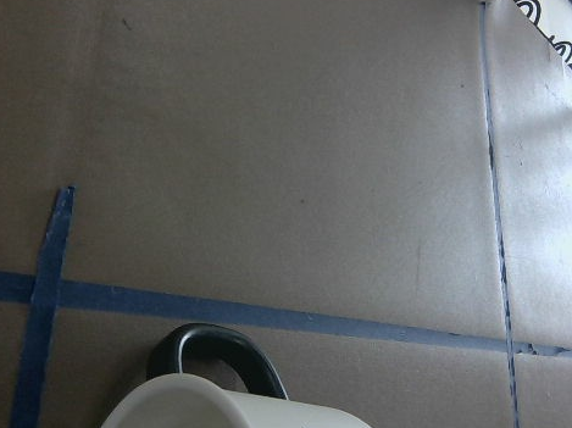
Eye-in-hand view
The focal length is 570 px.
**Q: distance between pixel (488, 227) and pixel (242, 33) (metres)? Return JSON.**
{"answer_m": 0.293}

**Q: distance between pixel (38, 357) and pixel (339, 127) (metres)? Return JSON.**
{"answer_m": 0.219}

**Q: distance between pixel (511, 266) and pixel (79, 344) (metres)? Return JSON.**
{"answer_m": 0.409}

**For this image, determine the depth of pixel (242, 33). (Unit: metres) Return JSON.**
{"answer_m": 0.300}

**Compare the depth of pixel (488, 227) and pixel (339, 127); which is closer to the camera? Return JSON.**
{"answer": "pixel (339, 127)"}

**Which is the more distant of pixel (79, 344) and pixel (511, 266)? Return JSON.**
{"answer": "pixel (511, 266)"}

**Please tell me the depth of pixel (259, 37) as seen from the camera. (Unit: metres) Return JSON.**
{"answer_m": 0.309}

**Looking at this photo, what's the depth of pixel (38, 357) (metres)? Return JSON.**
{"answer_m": 0.199}

